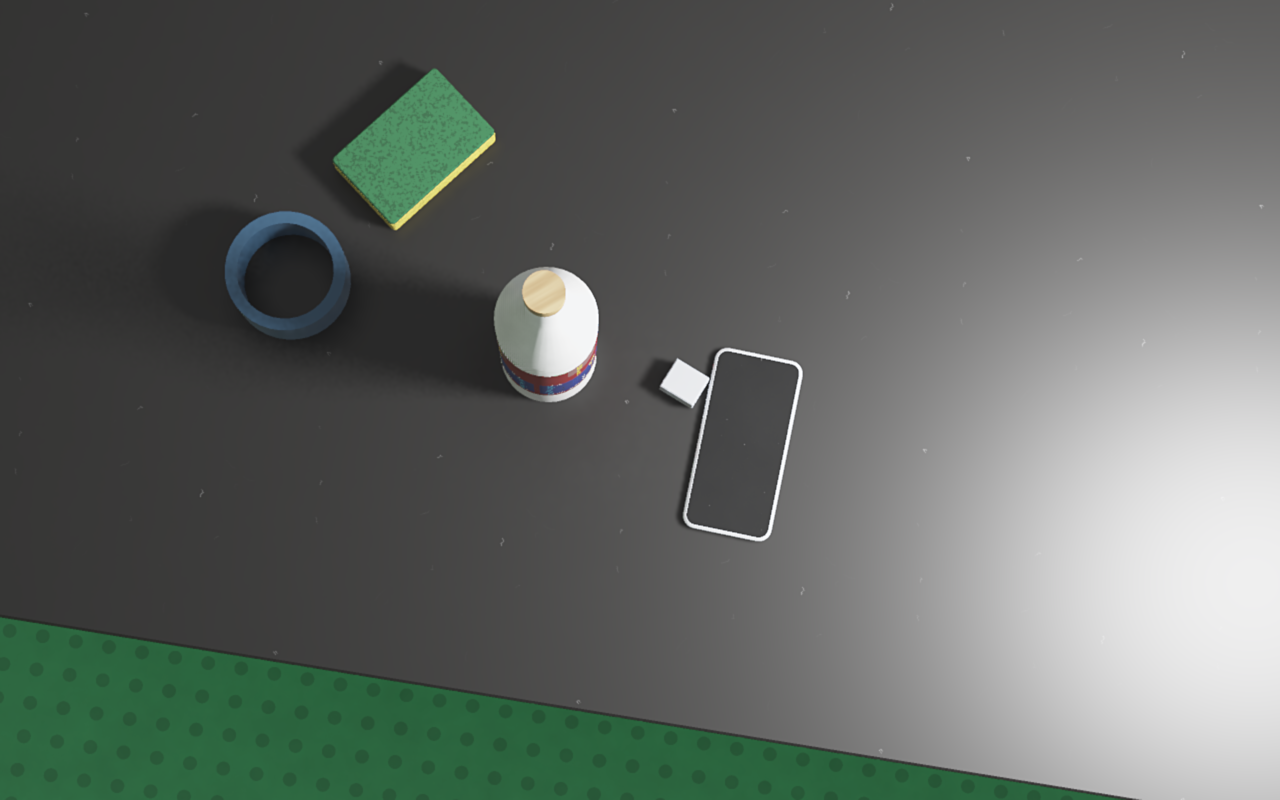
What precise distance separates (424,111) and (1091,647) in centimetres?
68.1

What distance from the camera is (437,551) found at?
82.47 inches

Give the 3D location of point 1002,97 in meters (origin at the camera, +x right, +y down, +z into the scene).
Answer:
(0.295, -0.246, 2.153)

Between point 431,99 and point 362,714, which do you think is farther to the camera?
point 362,714

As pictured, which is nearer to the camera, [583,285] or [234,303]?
[583,285]

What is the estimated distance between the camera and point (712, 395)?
210.8 centimetres

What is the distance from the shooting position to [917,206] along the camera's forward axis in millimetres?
2140

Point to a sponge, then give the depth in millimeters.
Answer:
[414, 149], 2107 millimeters

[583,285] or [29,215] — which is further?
[29,215]

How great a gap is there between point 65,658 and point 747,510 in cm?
116.0

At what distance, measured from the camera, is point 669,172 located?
2138 mm

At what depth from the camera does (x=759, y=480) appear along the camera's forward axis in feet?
6.890

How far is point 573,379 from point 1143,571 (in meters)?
0.484

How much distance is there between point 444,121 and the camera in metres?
2.110

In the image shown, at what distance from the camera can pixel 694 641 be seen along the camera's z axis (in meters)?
2.091

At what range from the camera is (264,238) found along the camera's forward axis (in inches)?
82.99

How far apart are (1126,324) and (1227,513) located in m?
0.171

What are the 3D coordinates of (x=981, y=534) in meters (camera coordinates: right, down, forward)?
(0.272, 0.107, 2.107)
